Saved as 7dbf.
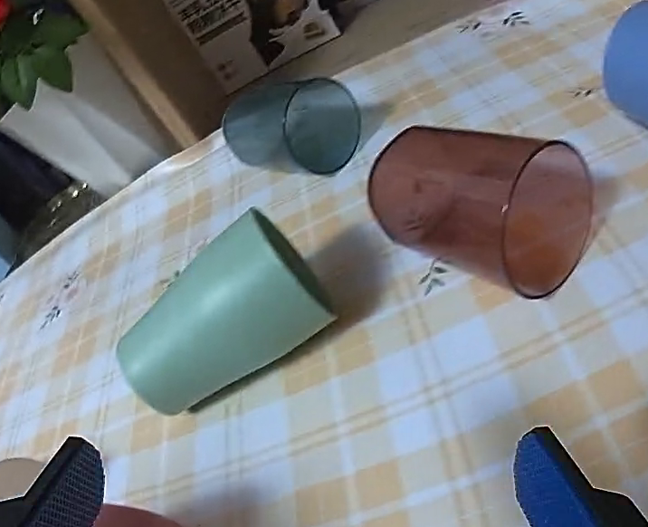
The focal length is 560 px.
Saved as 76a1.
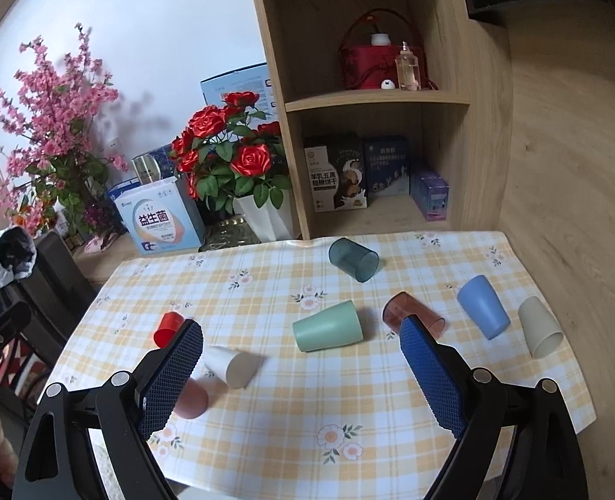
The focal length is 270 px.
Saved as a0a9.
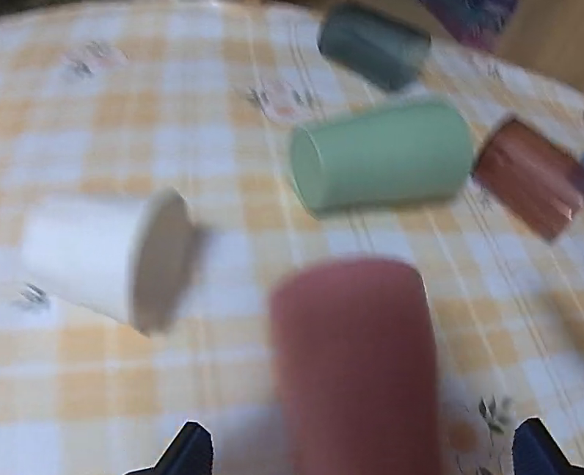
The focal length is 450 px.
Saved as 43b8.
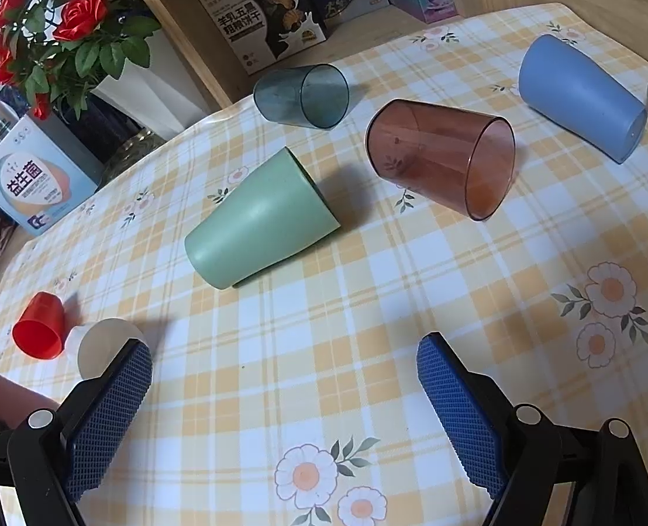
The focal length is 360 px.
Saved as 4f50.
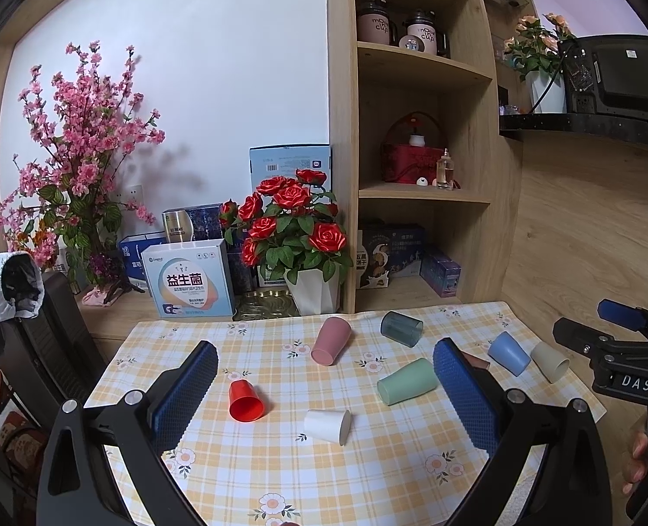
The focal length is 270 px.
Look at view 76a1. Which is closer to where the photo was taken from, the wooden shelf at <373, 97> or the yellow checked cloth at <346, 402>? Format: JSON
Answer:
{"answer": "yellow checked cloth"}
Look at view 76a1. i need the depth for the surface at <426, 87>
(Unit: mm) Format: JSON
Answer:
{"answer_mm": 581}
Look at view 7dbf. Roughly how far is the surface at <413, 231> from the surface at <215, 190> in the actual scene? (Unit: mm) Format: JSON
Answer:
{"answer_mm": 256}
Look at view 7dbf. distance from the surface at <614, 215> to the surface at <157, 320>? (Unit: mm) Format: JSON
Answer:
{"answer_mm": 239}
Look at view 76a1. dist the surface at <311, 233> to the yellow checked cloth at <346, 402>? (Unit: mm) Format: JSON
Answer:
{"answer_mm": 446}
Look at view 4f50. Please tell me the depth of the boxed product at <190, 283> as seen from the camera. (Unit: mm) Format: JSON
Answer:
{"answer_mm": 745}
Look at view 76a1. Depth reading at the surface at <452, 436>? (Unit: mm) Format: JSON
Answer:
{"answer_mm": 270}
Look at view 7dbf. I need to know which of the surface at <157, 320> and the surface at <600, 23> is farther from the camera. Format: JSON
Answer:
{"answer": "surface at <600, 23>"}
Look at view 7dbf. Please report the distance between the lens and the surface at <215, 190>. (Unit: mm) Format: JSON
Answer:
{"answer_mm": 482}
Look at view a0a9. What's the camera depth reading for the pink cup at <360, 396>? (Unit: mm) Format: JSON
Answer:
{"answer_mm": 152}
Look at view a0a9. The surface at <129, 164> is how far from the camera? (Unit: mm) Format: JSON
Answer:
{"answer_mm": 287}
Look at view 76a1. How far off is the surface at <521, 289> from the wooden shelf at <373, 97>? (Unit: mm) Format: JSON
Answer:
{"answer_mm": 517}
